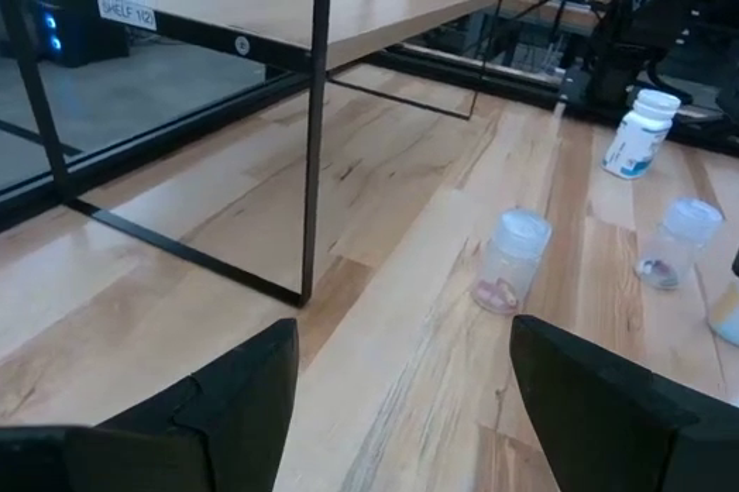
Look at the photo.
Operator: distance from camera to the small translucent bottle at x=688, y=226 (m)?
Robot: 0.313 meters.
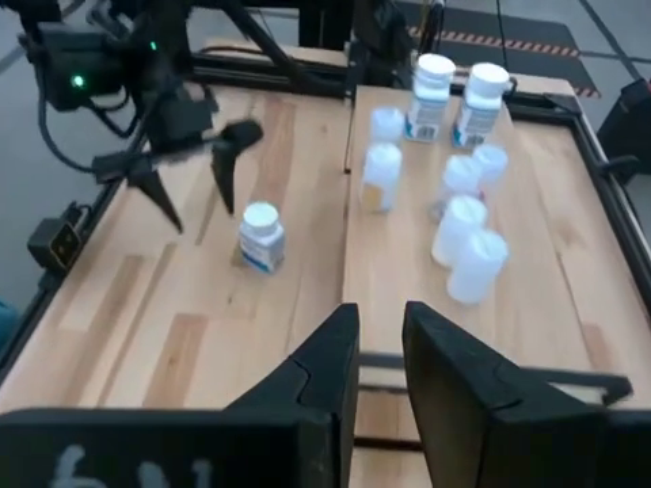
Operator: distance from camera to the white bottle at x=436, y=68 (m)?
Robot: 0.454 meters.
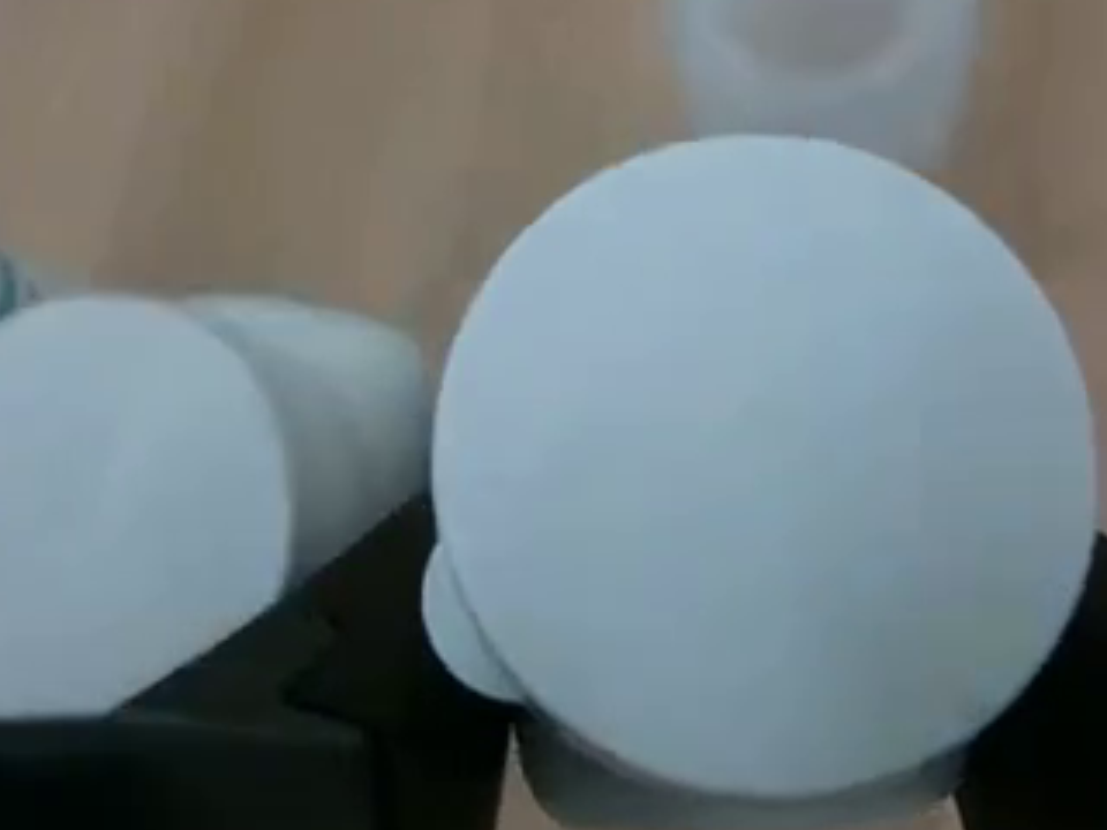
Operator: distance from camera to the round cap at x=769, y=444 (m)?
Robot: 0.068 meters.
